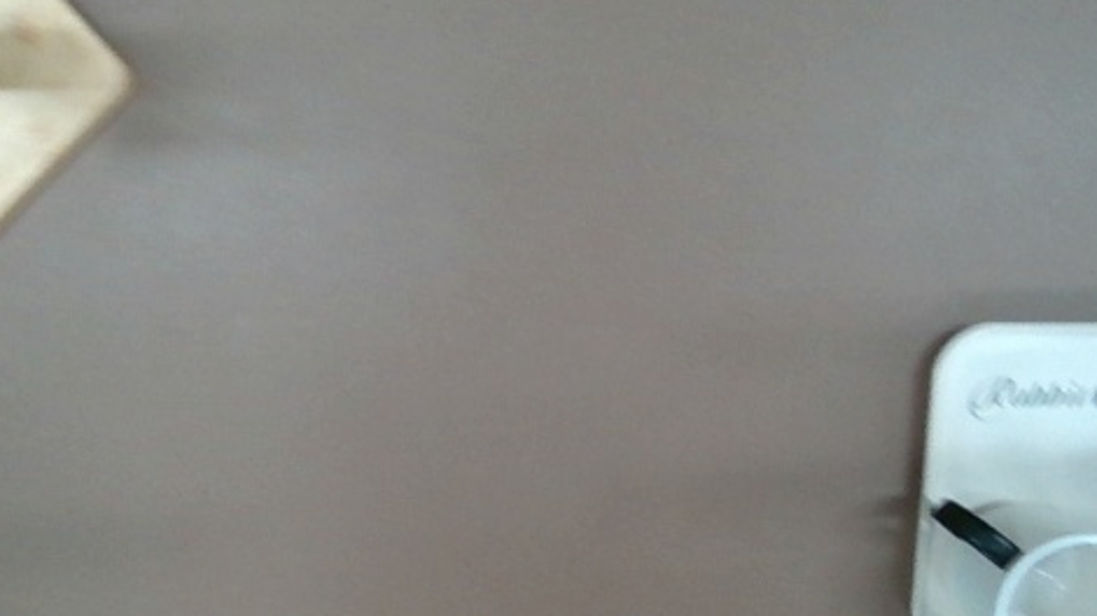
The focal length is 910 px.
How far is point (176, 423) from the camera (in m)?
0.588
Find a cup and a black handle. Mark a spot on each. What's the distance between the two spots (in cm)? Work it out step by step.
Cup: at (1072, 603), depth ≈ 59.4 cm
Black handle: at (953, 516), depth ≈ 54.8 cm
Offset across the image ≈ 11.8 cm
Depth offset = 59.4 - 54.8 = 4.6 cm
Straight-line distance = √(offset across the image² + depth offset²) = √(11.8² + 4.6²) = 12.7 cm
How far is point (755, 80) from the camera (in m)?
0.540
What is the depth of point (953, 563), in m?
0.596
